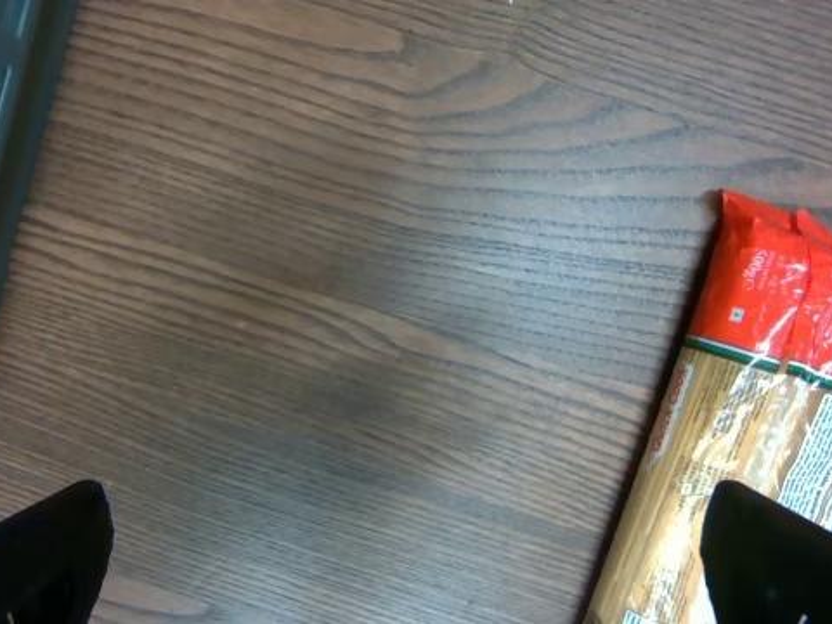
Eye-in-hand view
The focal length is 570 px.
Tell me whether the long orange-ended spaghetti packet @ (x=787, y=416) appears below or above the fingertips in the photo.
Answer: Above.
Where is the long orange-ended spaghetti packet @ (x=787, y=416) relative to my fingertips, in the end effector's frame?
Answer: Right 15.8 centimetres, down 6.4 centimetres and forward 11.3 centimetres.
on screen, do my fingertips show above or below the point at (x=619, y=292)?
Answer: Below.
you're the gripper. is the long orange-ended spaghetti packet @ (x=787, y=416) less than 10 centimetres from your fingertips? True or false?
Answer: False.
